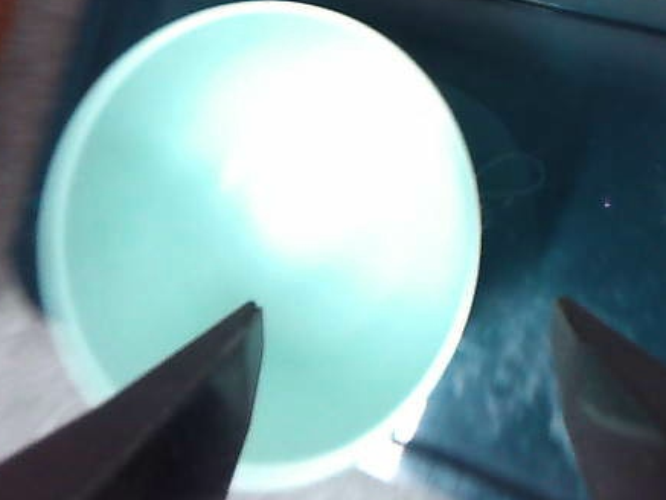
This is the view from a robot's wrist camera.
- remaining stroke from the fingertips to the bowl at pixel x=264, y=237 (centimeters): 10
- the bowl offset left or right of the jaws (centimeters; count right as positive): -5
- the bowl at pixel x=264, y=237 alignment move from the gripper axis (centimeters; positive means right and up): (-5, -4)
